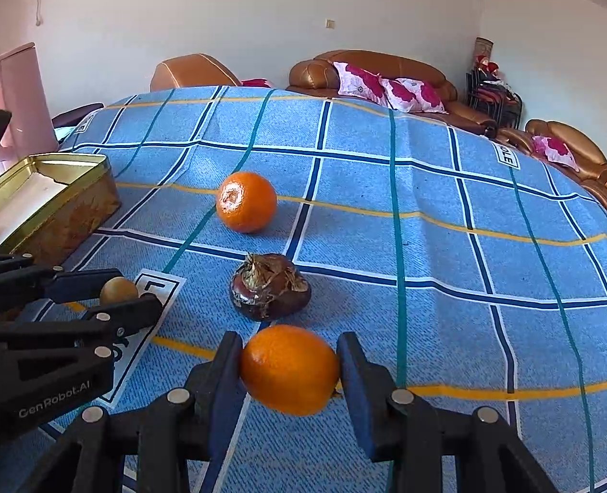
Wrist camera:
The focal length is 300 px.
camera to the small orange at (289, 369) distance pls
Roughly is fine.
Approx. 4 inches.

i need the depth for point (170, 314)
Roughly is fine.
Approx. 6 inches.

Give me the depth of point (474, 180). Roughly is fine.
Approx. 11 inches.

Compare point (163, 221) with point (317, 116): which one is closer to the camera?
Point (163, 221).

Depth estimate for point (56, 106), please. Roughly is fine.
Approx. 61 inches.

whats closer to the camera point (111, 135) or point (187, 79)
Point (111, 135).

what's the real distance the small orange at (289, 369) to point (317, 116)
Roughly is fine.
Approx. 11 inches.

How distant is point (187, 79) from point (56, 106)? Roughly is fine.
Approx. 62 inches.

